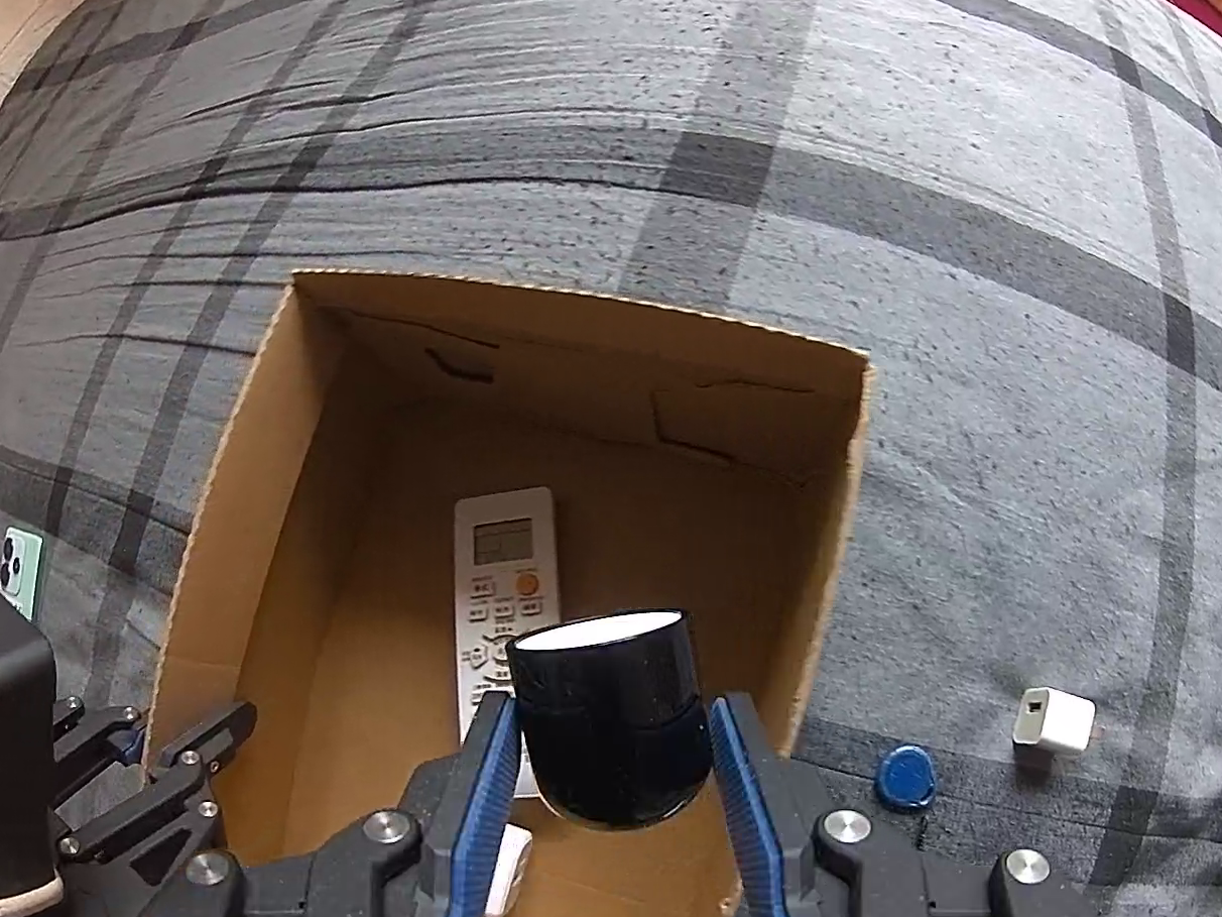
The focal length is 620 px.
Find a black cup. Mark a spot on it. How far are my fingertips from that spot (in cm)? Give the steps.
Where the fingertips would meet: pixel (623, 719), depth ≈ 12.9 cm
Black cup: pixel (609, 697), depth ≈ 11.0 cm
Ahead = object depth - fingertip depth = 11.0 - 12.9 = -1.9 cm
Right of the fingertips ≈ -0.3 cm
Down from the fingertips ≈ -1.0 cm
Straight-line distance = sqrt(ahead^2 + right^2 + down^2) = sqrt((-1.9)^2 + (-0.3)^2 + (-1.0)^2) = 2.2 cm
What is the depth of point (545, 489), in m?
0.279
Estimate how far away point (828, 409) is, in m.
0.200
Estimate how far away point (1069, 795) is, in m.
0.231
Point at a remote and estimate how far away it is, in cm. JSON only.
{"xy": [508, 593], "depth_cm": 26.6}
